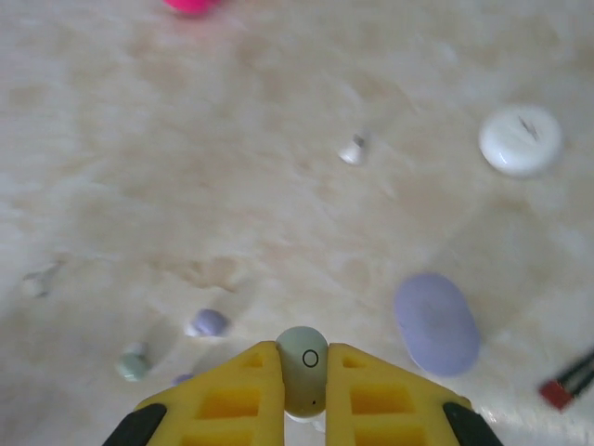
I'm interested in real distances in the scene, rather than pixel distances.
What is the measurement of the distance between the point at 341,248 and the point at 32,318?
264 millimetres

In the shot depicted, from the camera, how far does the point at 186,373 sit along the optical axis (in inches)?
10.09

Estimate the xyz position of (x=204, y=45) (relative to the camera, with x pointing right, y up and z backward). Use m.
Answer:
(-0.094, 0.184, -0.368)

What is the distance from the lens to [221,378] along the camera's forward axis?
7.3 cm

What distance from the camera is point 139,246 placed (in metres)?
0.302

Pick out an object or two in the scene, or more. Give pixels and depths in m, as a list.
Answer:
- pale mint earbud (302,365): 0.085 m

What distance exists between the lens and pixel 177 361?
0.260m

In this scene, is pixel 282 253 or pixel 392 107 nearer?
pixel 282 253

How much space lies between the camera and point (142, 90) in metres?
0.366

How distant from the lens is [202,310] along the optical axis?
0.257m

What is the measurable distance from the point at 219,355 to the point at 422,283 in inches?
5.74

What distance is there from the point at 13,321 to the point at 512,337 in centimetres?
38.1

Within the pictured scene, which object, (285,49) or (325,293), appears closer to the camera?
(325,293)

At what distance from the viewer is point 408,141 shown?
278 millimetres

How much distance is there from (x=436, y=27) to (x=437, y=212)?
170 millimetres

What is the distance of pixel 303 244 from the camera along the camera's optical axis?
0.269m

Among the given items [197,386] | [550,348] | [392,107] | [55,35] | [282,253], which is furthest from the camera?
[55,35]

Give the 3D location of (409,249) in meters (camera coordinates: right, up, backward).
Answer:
(0.077, -0.015, -0.249)
